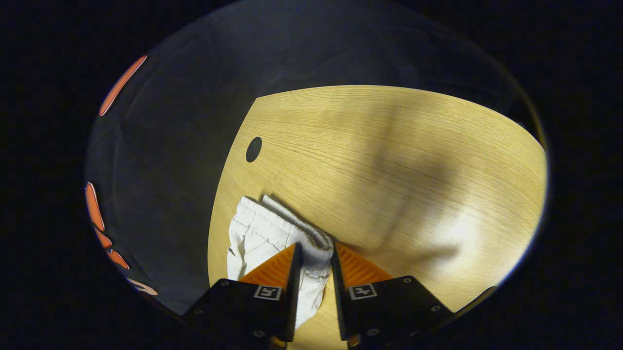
As seen in the photo, which lies farther from the camera: point (417, 257) or the gathered waistband at pixel (292, 228)?
The gathered waistband at pixel (292, 228).
What depth would a depth sensor at the camera report for point (249, 178)?
10.8 in.
Depth estimate for point (436, 121), please.
4.1 in.
Find the distance between point (262, 65) and the camera.
11.5 in.
Range to point (198, 116)?
10.8 in.
Estimate the distance between the camera and point (206, 97).
10.4 in.
